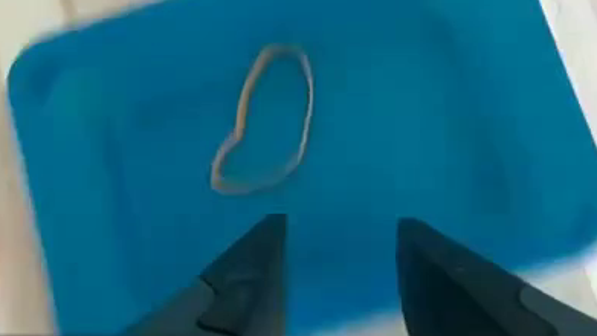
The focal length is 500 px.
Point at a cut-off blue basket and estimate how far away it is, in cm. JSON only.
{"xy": [452, 141], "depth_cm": 22.2}
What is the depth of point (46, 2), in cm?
25.2
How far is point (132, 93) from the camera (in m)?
0.234
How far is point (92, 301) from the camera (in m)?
0.181
